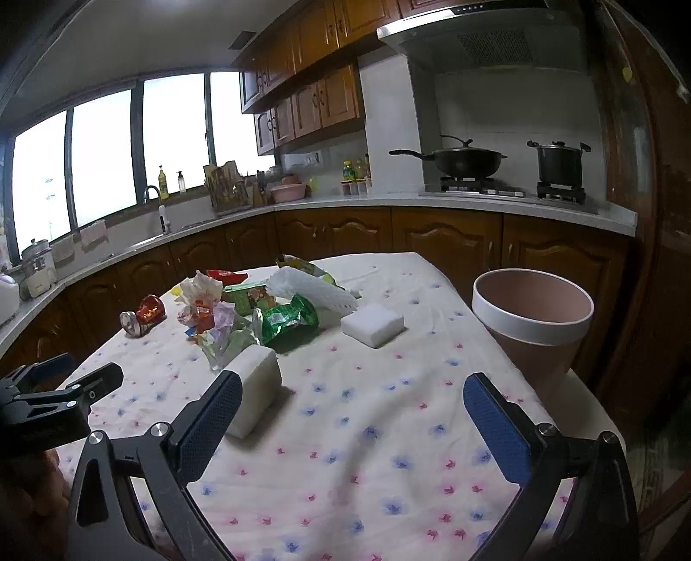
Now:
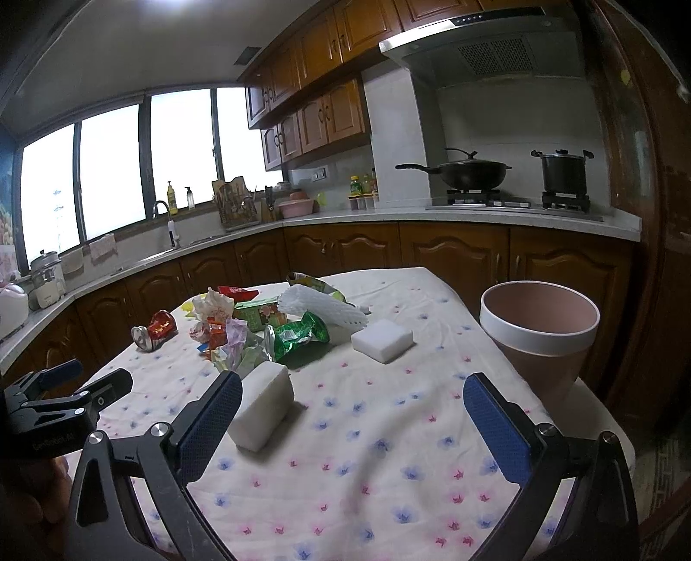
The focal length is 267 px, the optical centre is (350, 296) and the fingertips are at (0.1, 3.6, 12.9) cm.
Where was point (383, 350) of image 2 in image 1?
[373, 335]
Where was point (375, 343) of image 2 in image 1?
[365, 328]
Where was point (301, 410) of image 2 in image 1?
[288, 395]
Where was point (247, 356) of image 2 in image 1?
[235, 340]
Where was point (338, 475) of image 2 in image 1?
[326, 464]
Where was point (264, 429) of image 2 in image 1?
[250, 415]
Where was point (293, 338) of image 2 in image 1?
[281, 321]
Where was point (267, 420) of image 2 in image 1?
[254, 406]
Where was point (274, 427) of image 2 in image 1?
[260, 414]
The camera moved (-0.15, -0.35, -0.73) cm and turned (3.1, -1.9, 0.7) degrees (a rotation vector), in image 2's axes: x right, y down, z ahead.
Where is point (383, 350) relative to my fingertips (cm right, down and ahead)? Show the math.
Same point in image 1: (373, 335)
Lens distortion: small
Without the rotation = (373, 335) rotated by (-3.1, 1.9, -0.7) degrees = (383, 350)
Parallax in x = 383 - 383 = 0 px, too small to triangulate
Depth by eye ≈ 29.5 cm
Right of the camera = (x - centre x) * depth / focal length = (383 - 350) * 29.5 / 267 = 3.6 cm
Down from the camera = (y - centre y) * depth / focal length = (350 - 296) * 29.5 / 267 = 6.0 cm
Offset = (right, down, depth) - fingertips = (3.6, 6.0, 29.5) - (0.1, 3.6, 12.9) = (3.5, 2.4, 16.6) cm
Between the fingers? no
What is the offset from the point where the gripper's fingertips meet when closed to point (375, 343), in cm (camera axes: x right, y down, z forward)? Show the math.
Same point in image 1: (365, 328)
Lens distortion: small
Without the rotation = (365, 328) rotated by (-3.1, 1.9, -0.7) degrees = (375, 343)
Parallax in x = 375 - 375 = 0 px, too small to triangulate
Depth by eye ≈ 30.5 cm
Right of the camera = (x - centre x) * depth / focal length = (375 - 350) * 30.5 / 267 = 2.9 cm
Down from the camera = (y - centre y) * depth / focal length = (343 - 296) * 30.5 / 267 = 5.4 cm
Offset = (right, down, depth) - fingertips = (2.9, 5.4, 30.5) - (0.1, 3.6, 12.9) = (2.8, 1.8, 17.6) cm
Between the fingers? no
